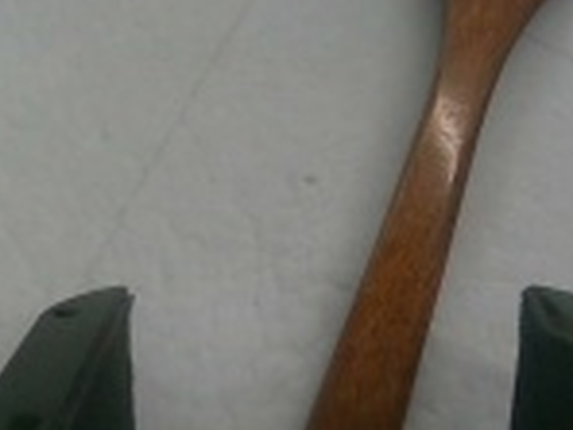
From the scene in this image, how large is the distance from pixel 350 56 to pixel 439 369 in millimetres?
51

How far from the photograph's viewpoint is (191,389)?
12.7 cm

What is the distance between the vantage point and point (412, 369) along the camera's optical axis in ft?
0.399

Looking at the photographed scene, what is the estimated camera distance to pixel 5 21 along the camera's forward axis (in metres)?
0.140

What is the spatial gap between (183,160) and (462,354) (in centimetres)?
5.3

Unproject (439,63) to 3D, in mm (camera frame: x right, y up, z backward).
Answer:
(23, 22, -131)

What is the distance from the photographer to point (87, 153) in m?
0.135

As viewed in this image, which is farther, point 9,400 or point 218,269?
point 218,269

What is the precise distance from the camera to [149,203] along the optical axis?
0.436 ft

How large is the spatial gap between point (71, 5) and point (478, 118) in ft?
0.221

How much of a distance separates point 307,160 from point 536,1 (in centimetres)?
4.1

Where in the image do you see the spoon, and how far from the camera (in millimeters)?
(400, 288), 123 millimeters

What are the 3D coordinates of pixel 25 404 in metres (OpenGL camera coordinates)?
(-0.023, -0.017, -0.073)

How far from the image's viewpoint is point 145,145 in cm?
13.5

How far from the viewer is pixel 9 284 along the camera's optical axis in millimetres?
131

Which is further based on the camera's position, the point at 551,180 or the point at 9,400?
the point at 551,180

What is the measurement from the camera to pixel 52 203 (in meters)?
0.133
